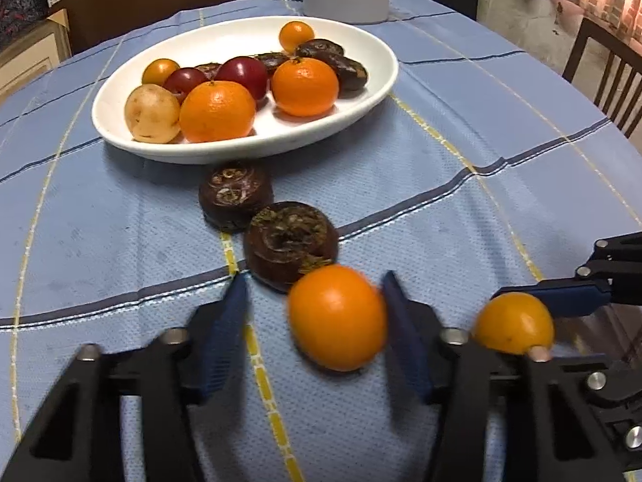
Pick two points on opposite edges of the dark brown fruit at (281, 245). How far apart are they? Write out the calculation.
True size ≈ 4.1 cm
Endpoints: (248, 266), (328, 217)
Size in pixels = √((328 − 248)² + (266 − 217)²) = 94 px
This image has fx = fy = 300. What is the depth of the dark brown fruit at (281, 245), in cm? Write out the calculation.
Depth = focal length × true size ÷ size in pixels = 300 × 4.1 ÷ 94 = 13.1 cm
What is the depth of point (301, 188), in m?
0.176
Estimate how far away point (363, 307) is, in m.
0.098
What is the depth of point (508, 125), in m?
0.223
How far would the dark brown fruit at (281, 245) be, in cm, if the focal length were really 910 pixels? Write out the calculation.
Depth = focal length × true size ÷ size in pixels = 910 × 4.1 ÷ 94 = 39.7 cm
